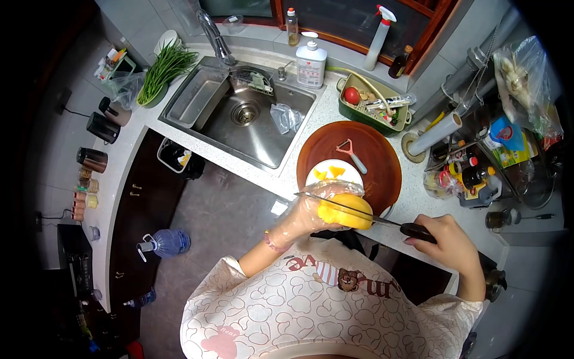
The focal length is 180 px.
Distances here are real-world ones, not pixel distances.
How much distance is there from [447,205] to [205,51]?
61.22 inches

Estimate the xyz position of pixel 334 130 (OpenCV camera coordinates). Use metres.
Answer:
(0.146, -0.206, 0.670)

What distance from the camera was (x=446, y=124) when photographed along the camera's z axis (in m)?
0.44

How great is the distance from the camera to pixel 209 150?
0.70 meters

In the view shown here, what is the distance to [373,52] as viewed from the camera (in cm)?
50.9

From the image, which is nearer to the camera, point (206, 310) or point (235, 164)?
point (206, 310)

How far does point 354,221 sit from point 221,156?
603mm

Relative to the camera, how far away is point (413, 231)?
0.668 feet

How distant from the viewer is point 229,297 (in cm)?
21.7

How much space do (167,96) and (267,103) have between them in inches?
23.57

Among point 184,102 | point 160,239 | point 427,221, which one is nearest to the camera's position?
point 427,221

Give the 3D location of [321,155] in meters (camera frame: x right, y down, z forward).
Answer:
(0.090, -0.104, 0.653)

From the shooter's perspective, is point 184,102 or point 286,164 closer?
point 286,164

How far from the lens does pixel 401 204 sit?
2.147 feet

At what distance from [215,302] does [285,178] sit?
523 mm

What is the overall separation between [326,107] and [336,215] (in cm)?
58.8

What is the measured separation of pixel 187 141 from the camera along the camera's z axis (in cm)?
70.8

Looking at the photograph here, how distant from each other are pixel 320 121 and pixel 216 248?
128.4 cm

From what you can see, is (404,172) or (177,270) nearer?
(404,172)

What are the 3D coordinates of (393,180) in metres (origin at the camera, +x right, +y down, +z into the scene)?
(0.367, -0.017, 0.629)

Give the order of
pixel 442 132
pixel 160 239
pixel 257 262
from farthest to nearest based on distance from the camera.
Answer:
pixel 160 239
pixel 442 132
pixel 257 262

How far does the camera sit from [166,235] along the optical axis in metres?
1.10

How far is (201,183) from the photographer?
57.49 inches
